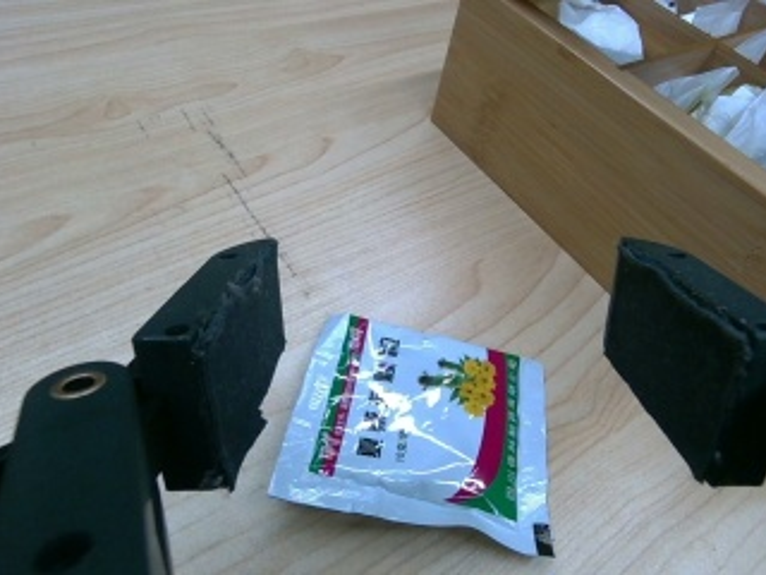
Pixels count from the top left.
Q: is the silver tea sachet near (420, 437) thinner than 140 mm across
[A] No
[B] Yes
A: B
